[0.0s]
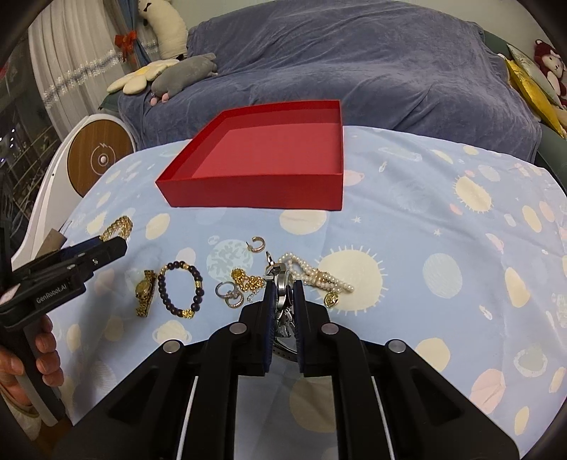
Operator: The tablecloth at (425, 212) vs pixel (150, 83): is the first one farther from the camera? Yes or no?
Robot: no
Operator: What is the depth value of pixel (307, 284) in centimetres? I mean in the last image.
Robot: 18.6 cm
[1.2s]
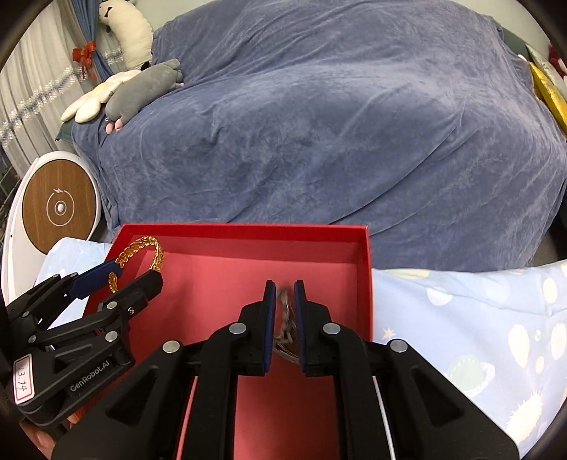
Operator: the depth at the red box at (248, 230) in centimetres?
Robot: 16.5 cm
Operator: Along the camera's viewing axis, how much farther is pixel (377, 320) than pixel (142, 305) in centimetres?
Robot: 3.5 cm
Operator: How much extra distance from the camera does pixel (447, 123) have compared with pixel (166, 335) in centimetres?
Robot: 22.7 cm
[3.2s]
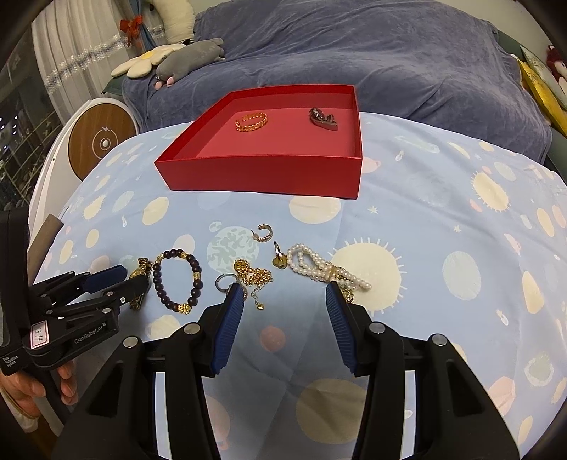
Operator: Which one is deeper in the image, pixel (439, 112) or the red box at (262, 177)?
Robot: pixel (439, 112)
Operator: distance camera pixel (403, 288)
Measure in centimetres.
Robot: 14.9 cm
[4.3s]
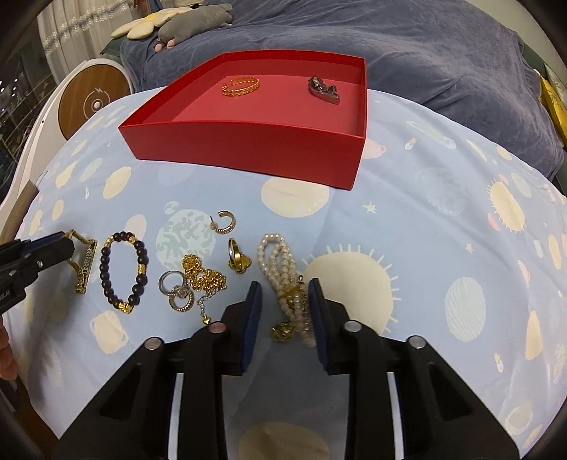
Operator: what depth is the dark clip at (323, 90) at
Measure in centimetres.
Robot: 23.9 cm
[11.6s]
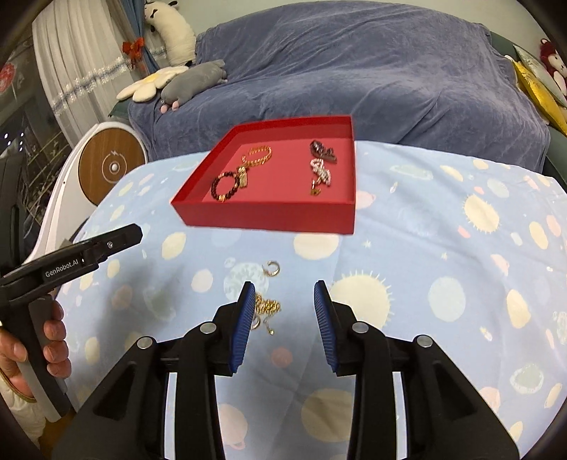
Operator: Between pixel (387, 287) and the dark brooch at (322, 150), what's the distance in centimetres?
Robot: 25.9 cm
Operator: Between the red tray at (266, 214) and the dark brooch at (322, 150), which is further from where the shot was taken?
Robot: the dark brooch
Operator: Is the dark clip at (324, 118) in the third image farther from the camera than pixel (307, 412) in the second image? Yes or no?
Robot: yes
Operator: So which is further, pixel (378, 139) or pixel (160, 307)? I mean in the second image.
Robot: pixel (378, 139)
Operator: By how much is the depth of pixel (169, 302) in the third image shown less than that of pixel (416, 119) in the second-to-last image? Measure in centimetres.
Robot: 4.6 cm
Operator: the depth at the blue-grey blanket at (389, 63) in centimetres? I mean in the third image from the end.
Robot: 58.0 cm
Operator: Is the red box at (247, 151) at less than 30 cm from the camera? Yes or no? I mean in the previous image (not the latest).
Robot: yes
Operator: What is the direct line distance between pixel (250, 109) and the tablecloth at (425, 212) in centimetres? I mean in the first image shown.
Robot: 36.4 cm
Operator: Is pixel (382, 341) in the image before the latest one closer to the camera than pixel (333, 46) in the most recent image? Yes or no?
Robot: yes
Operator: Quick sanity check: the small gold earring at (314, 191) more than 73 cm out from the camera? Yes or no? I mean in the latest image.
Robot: no
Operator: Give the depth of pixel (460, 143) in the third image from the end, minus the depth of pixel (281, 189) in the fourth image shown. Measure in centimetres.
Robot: 8.7 cm
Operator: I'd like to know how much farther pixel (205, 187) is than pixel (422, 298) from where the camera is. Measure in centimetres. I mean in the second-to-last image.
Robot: 5.6 cm
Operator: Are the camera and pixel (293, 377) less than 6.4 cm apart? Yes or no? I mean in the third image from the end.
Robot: no
